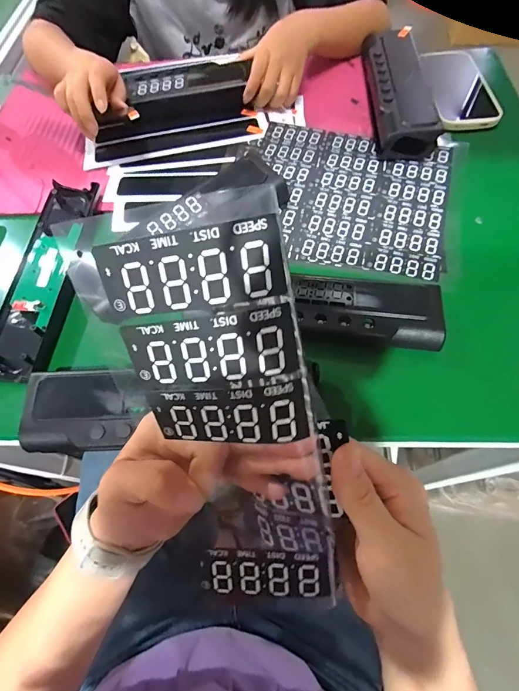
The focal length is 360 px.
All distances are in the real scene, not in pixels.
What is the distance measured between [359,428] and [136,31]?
30.94 inches

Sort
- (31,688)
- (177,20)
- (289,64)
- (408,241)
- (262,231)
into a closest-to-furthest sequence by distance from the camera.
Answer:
(262,231)
(31,688)
(408,241)
(289,64)
(177,20)

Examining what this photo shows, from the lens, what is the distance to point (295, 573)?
199mm

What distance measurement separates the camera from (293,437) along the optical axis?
16.5 cm

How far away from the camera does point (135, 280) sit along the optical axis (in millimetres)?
147

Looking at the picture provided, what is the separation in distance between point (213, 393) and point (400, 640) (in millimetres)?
170

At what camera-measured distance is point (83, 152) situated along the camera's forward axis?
0.49 metres

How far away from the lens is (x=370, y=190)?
427 millimetres

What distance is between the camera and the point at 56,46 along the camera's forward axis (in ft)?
1.57

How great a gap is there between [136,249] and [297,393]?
0.297 feet

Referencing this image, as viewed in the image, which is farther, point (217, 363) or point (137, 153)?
point (137, 153)

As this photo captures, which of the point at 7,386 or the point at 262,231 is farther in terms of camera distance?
the point at 7,386

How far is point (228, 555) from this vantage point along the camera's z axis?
205 millimetres

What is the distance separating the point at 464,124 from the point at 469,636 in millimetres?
1345

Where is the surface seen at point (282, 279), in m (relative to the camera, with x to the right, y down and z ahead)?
(0.009, -0.026, 0.144)

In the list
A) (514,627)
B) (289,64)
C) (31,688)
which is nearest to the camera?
(31,688)

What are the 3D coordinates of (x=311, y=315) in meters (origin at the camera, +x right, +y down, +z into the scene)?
(0.049, -0.029, 0.339)

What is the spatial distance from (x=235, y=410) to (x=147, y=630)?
0.41 m

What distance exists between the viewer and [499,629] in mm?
1034

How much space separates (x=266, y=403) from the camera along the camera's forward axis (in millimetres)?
160

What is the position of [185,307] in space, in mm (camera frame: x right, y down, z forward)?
(-30, -16, 148)

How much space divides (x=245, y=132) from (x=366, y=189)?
18.4 cm

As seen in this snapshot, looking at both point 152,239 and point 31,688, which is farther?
point 31,688
